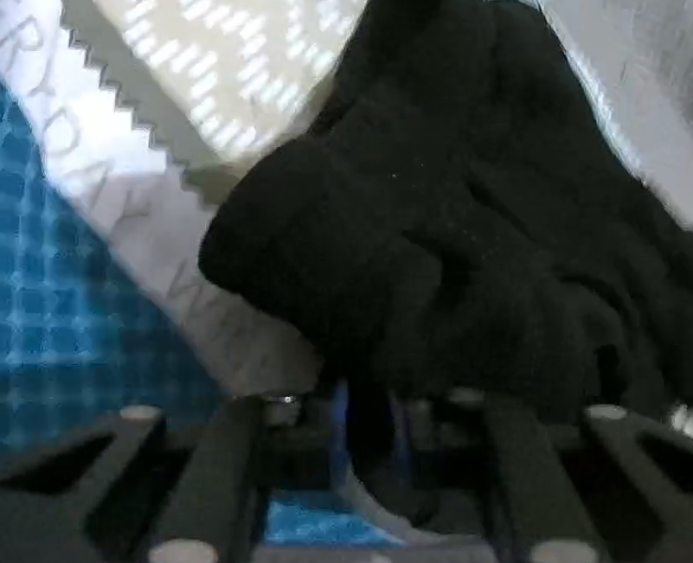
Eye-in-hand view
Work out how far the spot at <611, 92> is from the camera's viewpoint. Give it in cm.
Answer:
about 52.3 centimeters
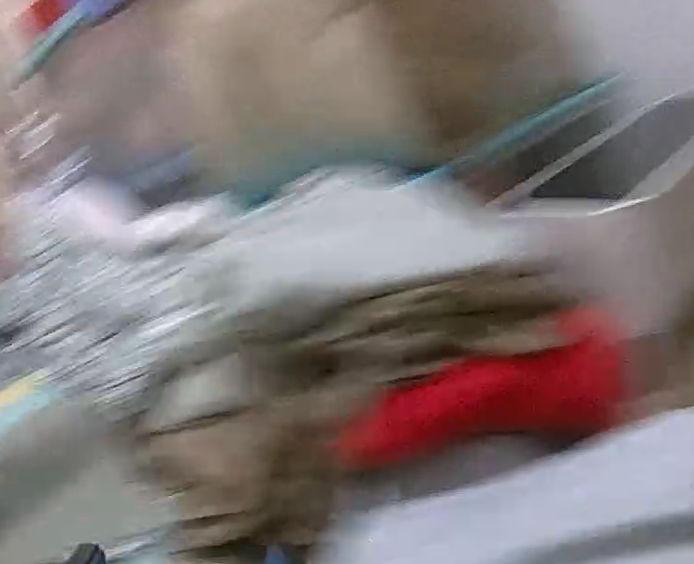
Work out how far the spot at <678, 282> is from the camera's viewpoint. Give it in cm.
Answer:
about 52.6 centimeters
